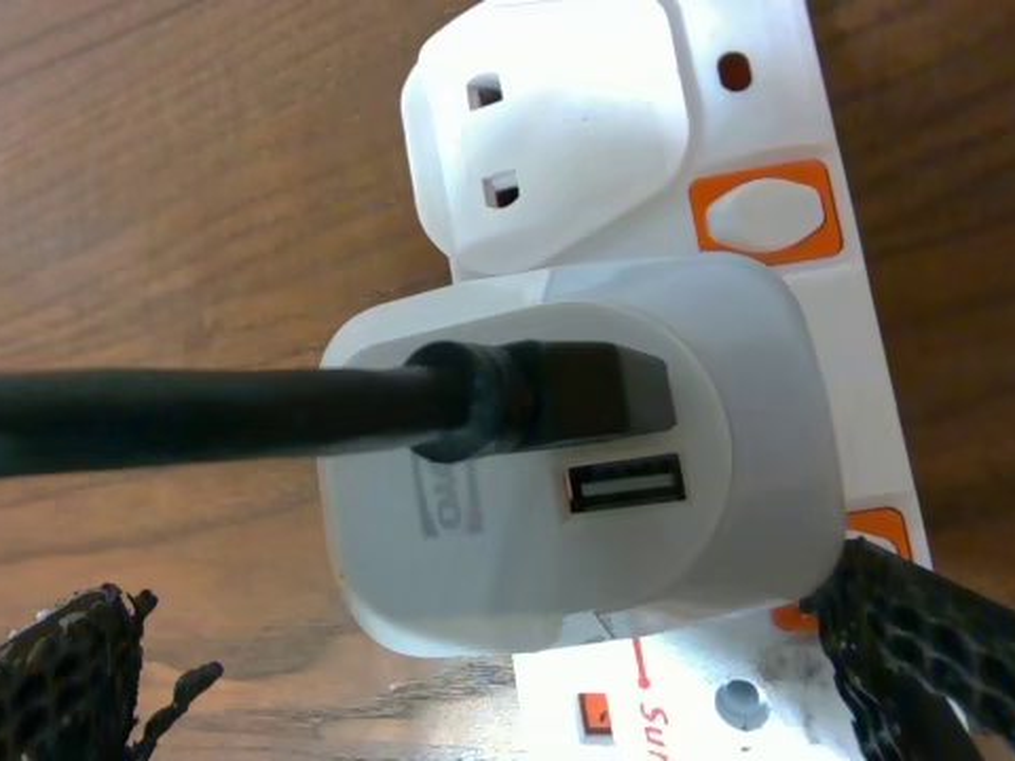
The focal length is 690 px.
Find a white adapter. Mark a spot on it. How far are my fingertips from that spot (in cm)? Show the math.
Where the fingertips would meet: pixel (453, 629), depth ≈ 9.5 cm
White adapter: pixel (487, 567), depth ≈ 8.6 cm
Forward = object depth - fingertip depth = 8.6 - 9.5 = -0.9 cm
Right of the fingertips ≈ 0.4 cm
Down from the fingertips ≈ -1.1 cm
Distance = sqrt(forward^2 + right^2 + down^2) = sqrt((-0.9)^2 + 0.4^2 + (-1.1)^2) = 1.5 cm
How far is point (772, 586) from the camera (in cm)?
7.8
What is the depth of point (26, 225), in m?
0.21
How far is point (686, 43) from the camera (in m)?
0.11
